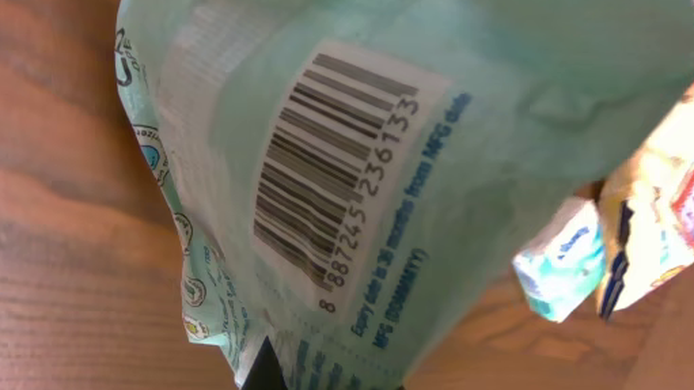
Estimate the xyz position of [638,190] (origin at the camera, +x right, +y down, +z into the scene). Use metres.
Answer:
(0.195, -0.002, 0.312)

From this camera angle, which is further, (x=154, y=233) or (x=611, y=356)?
(x=611, y=356)

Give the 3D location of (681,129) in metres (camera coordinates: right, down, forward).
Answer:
(0.255, -0.050, 0.360)

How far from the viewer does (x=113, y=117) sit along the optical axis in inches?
5.02

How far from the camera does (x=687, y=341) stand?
54.2cm

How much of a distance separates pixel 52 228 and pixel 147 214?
2.8 cm

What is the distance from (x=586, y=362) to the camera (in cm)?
44.2

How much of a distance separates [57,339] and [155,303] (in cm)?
3.2

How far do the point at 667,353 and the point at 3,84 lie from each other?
684 millimetres

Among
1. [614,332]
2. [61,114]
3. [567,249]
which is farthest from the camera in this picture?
[614,332]

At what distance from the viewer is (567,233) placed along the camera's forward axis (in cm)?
27.5

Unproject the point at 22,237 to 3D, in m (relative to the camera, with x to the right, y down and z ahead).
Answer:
(-0.095, 0.012, 0.120)

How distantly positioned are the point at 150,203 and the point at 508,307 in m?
0.26

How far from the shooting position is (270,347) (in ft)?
0.27

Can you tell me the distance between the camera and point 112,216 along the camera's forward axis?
13.5cm

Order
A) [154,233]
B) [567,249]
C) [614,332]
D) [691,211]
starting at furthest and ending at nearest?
[614,332] → [691,211] → [567,249] → [154,233]

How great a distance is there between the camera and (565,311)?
30.9cm

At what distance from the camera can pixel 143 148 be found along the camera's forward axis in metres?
0.12

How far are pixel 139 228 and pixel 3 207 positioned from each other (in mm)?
39

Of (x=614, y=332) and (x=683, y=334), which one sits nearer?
(x=614, y=332)

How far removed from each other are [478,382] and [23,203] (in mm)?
303

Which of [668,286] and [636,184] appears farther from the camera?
[668,286]

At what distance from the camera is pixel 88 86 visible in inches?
4.78
